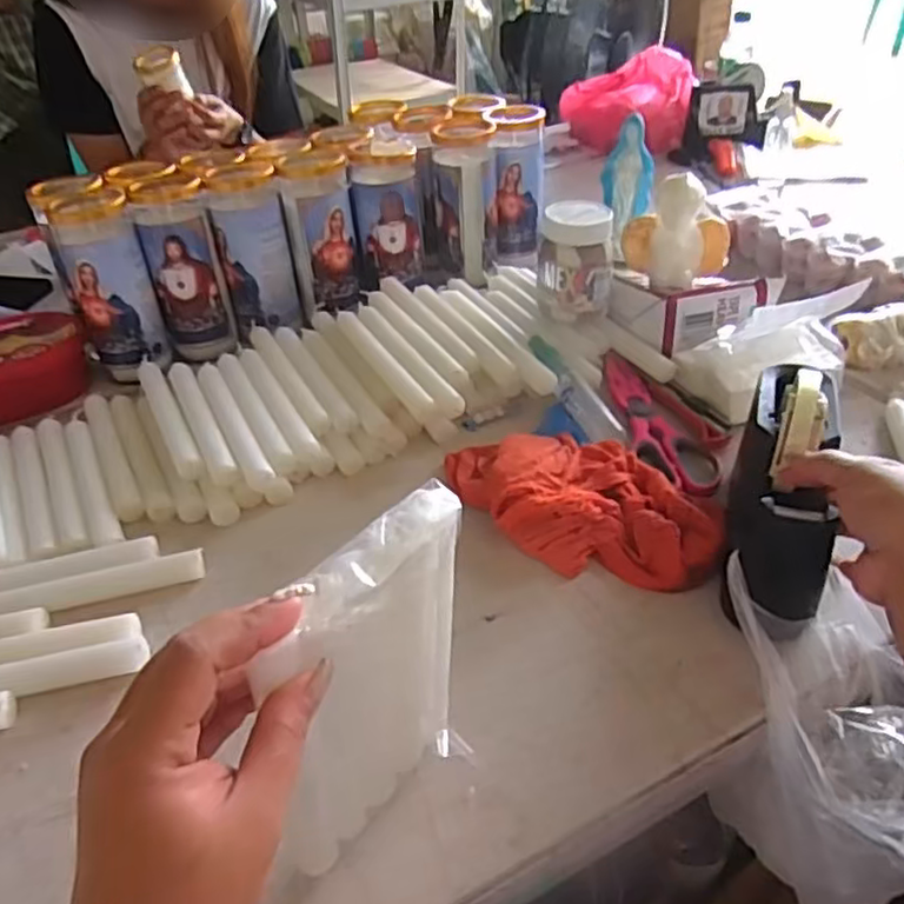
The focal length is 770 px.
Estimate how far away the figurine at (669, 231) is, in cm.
74.6
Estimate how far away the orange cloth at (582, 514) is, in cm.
58.5
